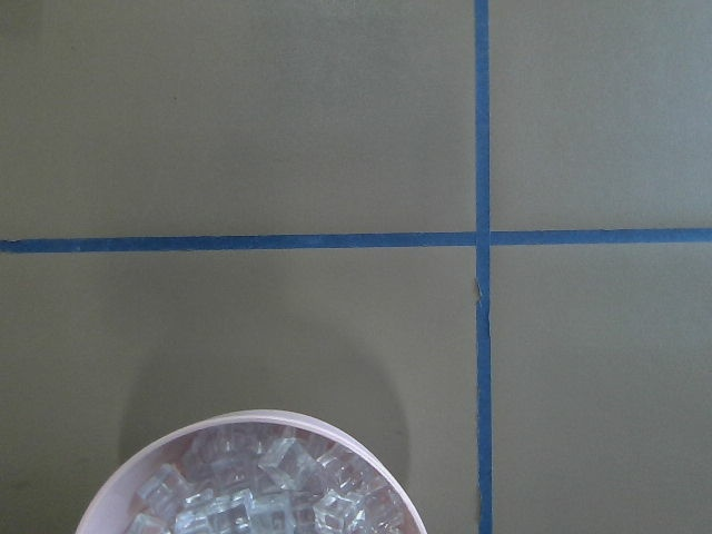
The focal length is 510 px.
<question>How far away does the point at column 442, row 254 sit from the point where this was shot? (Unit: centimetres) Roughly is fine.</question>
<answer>37</answer>
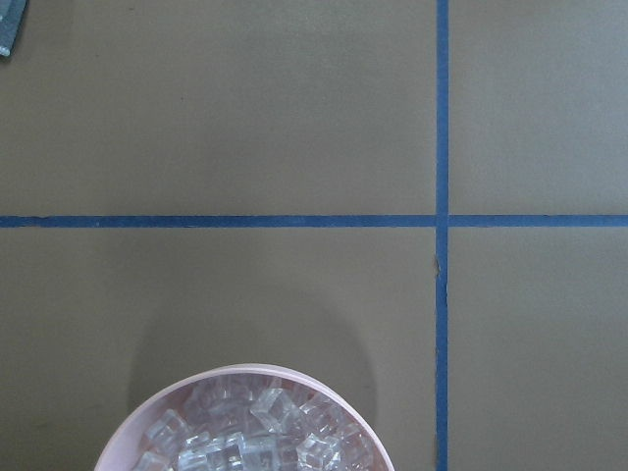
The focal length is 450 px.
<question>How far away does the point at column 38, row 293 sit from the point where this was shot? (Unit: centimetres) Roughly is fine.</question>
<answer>38</answer>
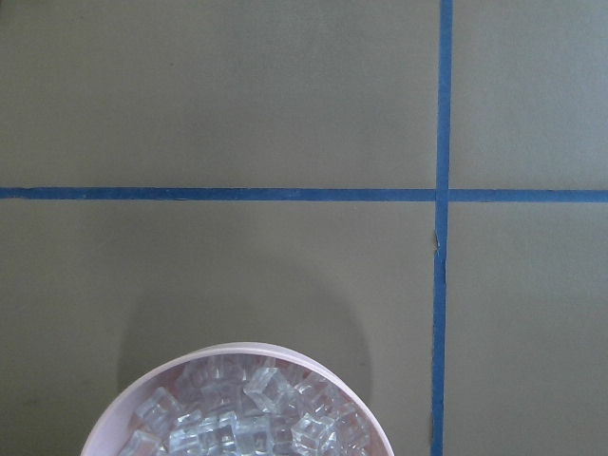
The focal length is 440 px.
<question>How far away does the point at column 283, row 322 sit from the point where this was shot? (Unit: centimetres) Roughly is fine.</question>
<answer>36</answer>
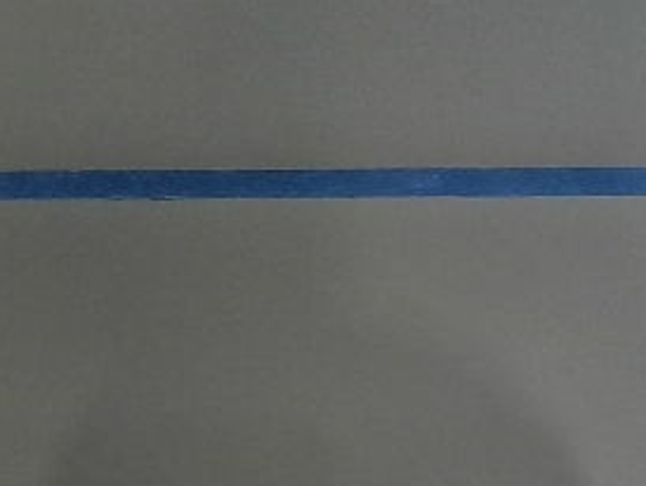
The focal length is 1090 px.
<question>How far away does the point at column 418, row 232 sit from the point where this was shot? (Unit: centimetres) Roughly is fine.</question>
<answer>38</answer>
